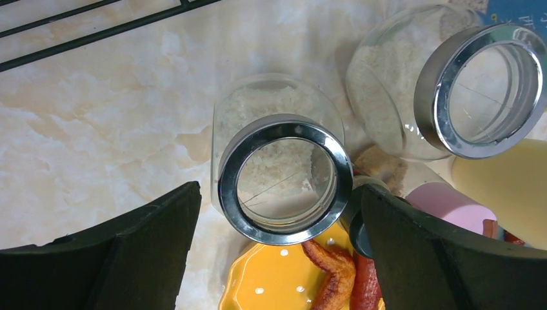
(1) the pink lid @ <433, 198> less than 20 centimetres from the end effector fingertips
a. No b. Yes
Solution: b
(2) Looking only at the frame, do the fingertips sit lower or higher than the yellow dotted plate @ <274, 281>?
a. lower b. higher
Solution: b
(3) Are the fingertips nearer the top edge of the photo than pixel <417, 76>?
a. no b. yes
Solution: a
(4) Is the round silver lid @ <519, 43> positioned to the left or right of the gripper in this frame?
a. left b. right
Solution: b
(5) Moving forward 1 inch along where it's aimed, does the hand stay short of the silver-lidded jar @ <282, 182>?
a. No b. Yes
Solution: b
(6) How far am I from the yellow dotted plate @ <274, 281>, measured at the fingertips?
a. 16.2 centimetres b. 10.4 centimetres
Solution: a
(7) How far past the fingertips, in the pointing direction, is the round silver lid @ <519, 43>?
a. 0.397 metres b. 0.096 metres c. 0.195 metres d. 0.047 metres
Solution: d
